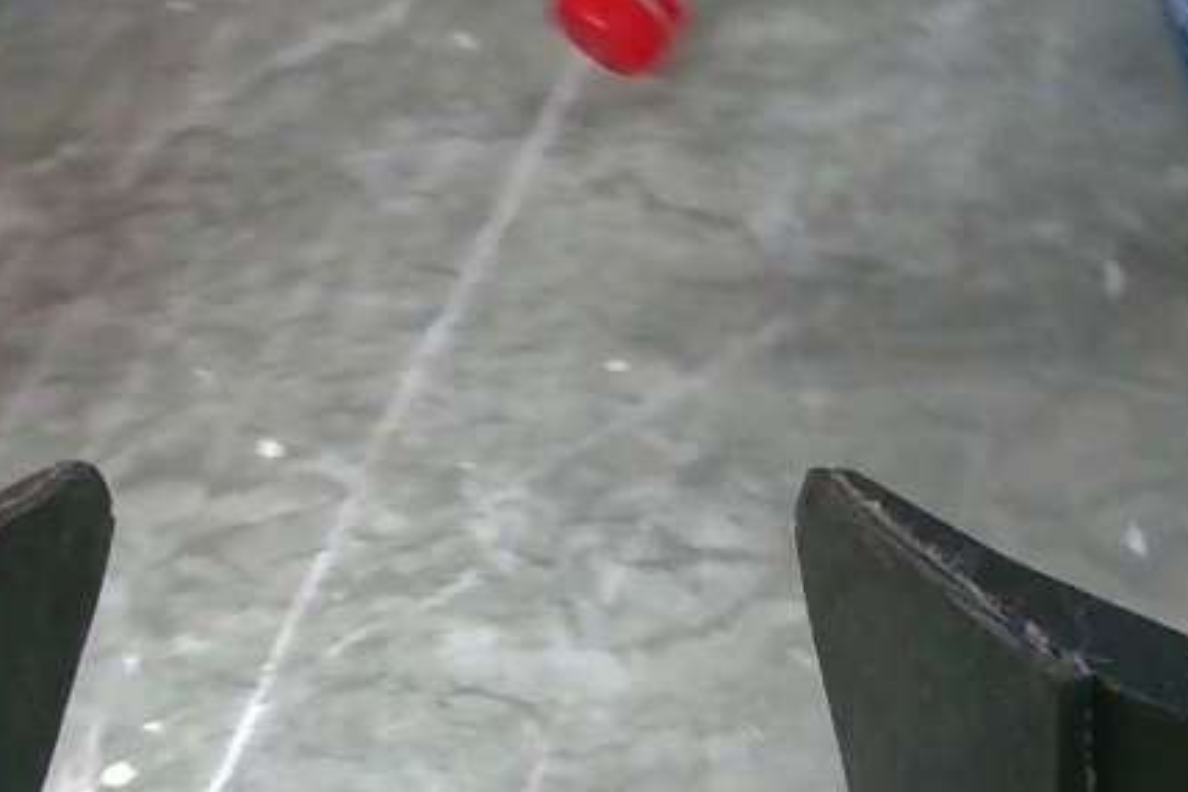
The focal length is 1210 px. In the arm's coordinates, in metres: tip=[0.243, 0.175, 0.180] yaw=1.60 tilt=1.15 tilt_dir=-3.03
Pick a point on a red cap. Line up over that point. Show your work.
Red cap: pixel (618, 15)
Where the gripper would land: (610, 591)
Error right in the image: about 0.011 m
Error up in the image: about 0.139 m
Image right, in the arm's axes = (cos(yaw), sin(yaw)) = (cos(1.60), sin(1.60)) = (-0.029, 1.000)
Image up, in the arm's axes = (-sin(yaw), cos(yaw)) = (-1.000, -0.029)
Move = error right * image right + error up * image up = 0.011 * (-0.029, 1.000) + 0.139 * (-1.000, -0.029) = (-0.139, 0.007) m
Goal = tip + move = (0.243, 0.175) + (-0.139, 0.007) = (0.104, 0.182) m
Distance to move = sqrt((-0.139)^2 + 0.007^2) = 0.139 m
Already lined up (within 0.02 m)? 0.139 >= 0.02, so no
